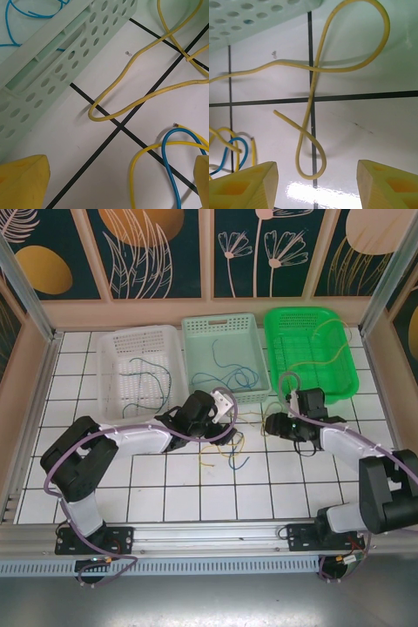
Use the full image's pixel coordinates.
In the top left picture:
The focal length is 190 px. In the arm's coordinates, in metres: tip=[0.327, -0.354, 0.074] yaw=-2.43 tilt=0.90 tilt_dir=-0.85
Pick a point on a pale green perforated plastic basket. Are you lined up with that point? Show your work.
Pale green perforated plastic basket: at (62, 61)
Spot straight below the gripper: (121, 171)
Error right in the image ≈ -0.044 m
Error up in the image ≈ 0.074 m
Image right, in the arm's axes = (cos(yaw), sin(yaw)) = (cos(-2.43), sin(-2.43)) = (-0.757, -0.653)
Image up, in the arm's axes = (-sin(yaw), cos(yaw)) = (0.653, -0.757)
Move = error right × image right + error up × image up = -0.044 × (-0.757, -0.653) + 0.074 × (0.653, -0.757) = (0.082, -0.027) m
Target = tip + move = (0.327, -0.354) + (0.082, -0.027) = (0.409, -0.381) m
Distance to move = √(0.082² + (-0.027)²) = 0.086 m
Lined up (within 0.02 m)? 0.086 ≥ 0.02, so no
